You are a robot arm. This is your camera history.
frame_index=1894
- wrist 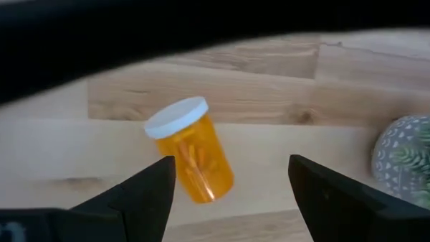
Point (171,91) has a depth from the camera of 0.175 m.
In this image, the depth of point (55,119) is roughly 0.156 m.
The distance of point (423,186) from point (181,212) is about 0.197 m.
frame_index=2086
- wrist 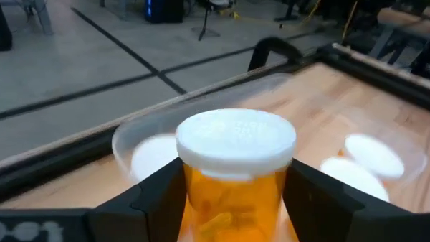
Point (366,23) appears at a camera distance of 2.796 m.
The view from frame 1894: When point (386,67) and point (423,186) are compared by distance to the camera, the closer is point (423,186).
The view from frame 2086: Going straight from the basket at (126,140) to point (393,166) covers 0.232 m.
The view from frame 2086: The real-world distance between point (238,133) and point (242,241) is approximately 0.042 m.
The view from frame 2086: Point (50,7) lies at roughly 2.733 m from the camera.
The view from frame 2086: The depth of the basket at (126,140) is 0.230 m.
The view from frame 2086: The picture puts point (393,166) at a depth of 0.177 m.
